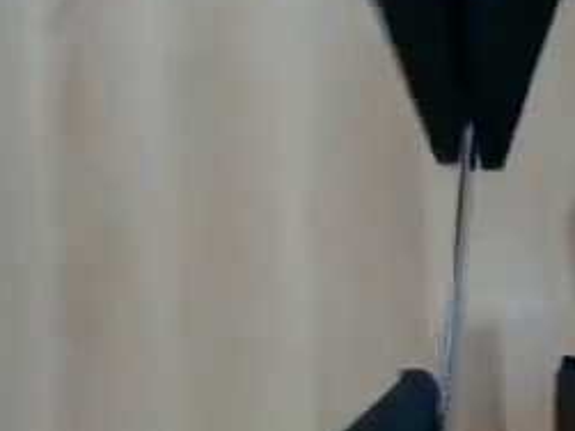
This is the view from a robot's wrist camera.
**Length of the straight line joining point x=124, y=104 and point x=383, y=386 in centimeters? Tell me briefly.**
Somewhere around 13.2 centimetres.

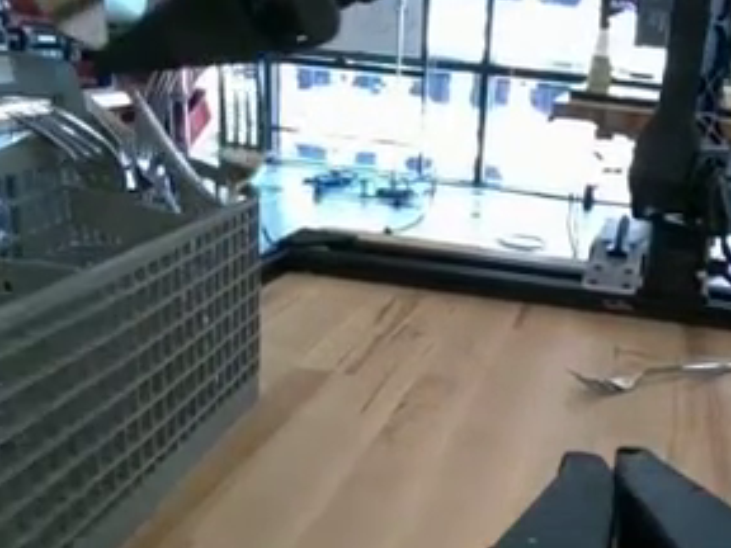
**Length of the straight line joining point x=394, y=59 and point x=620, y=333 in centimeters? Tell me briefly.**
Somewhere around 335.9 centimetres.

